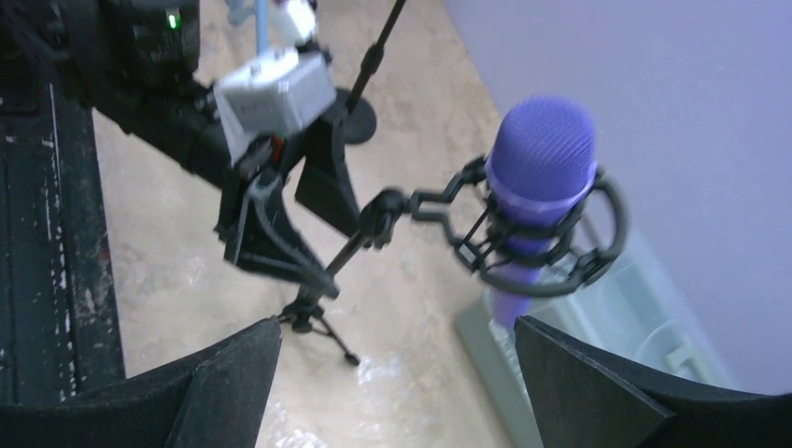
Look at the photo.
Operator: Report fingertip-to-purple microphone range. (in inches) Digits only.
Robot: 3.5
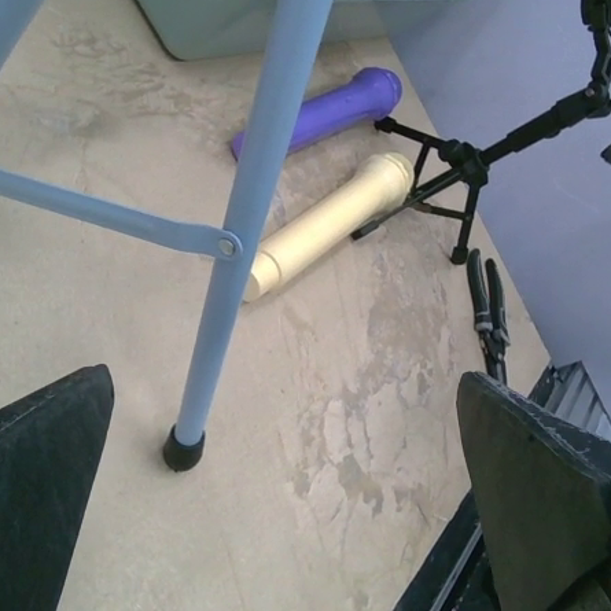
Operator: Report fingertip-to-purple microphone range. (in inches) Digits only.
Robot: 16.9
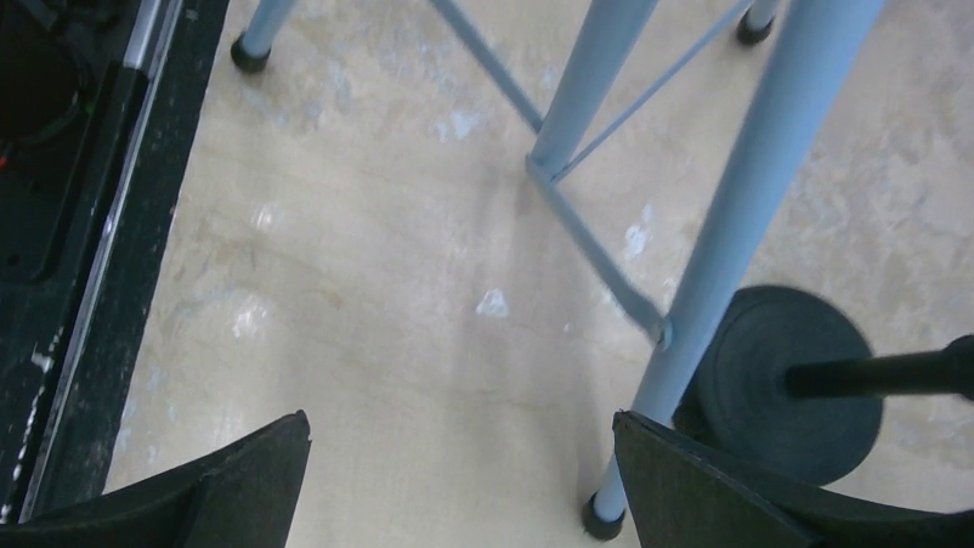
Operator: Report fingertip-to-black joint @ <604, 530> range. (in inches) Digits only.
Robot: 5.8
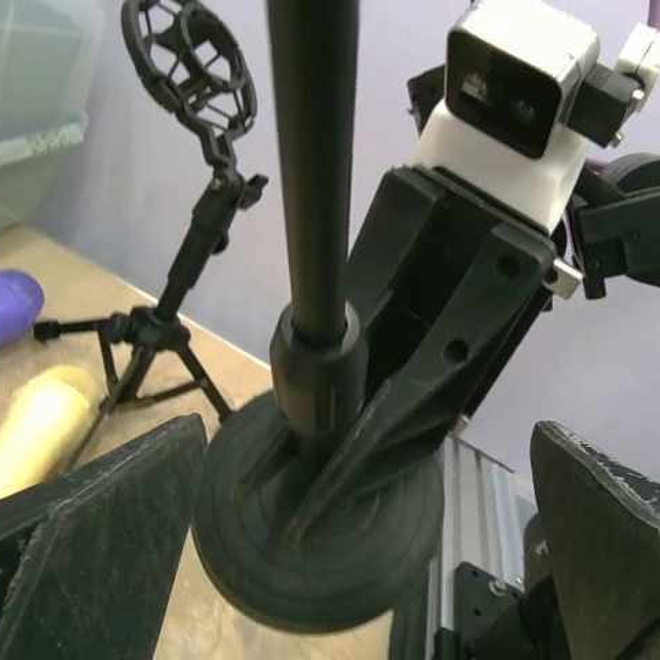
Operator: Report fingertip-to-cream plastic microphone range. (in inches) Digits only.
Robot: 10.5
